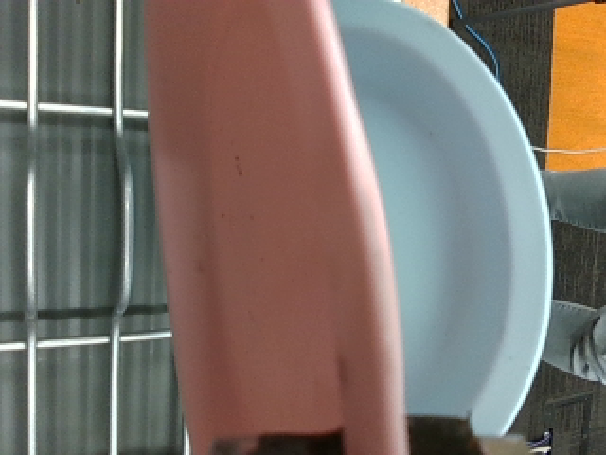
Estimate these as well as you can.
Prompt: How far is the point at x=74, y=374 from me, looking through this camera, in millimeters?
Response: 252 millimeters

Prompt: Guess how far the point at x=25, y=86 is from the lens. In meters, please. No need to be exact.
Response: 0.23 meters

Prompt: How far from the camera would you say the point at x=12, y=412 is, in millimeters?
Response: 243 millimeters

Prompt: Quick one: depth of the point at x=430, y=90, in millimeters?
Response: 161 millimeters

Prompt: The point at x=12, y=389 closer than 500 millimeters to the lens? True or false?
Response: True

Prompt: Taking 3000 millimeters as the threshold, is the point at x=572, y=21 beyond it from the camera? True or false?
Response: False

